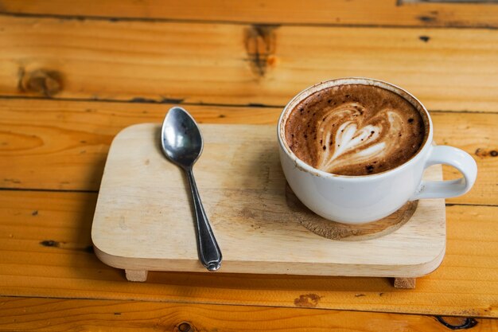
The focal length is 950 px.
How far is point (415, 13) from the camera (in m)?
0.84
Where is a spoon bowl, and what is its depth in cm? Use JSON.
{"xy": [180, 138], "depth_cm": 67.9}
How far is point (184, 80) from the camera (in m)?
0.79
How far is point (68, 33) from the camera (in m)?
0.85
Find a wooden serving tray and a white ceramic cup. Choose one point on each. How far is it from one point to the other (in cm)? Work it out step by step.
Wooden serving tray: pixel (239, 214), depth ≈ 62.6 cm
White ceramic cup: pixel (373, 185), depth ≈ 57.7 cm
Difference in the image plane ≈ 8.4 cm
Depth difference = 62.6 − 57.7 = 4.9 cm
Distance = √(difference in the image plane² + depth difference²) = √(8.4² + 4.9²) = 9.7 cm
